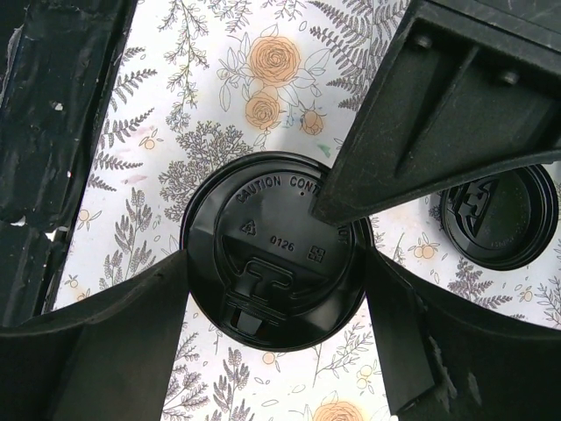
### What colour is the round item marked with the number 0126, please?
Black

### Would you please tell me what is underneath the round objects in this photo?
A floral-patterned surface

### Distance of the loose black lid near 499,218 from the lens?
The depth of the loose black lid near 499,218 is 271 mm.

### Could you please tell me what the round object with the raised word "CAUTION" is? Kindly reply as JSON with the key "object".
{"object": "cup lid"}

### Camera-to-point 244,377 range?
The distance between the lens and point 244,377 is 263 mm.

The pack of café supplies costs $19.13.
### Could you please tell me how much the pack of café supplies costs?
The pack of café supplies costs $19.13.

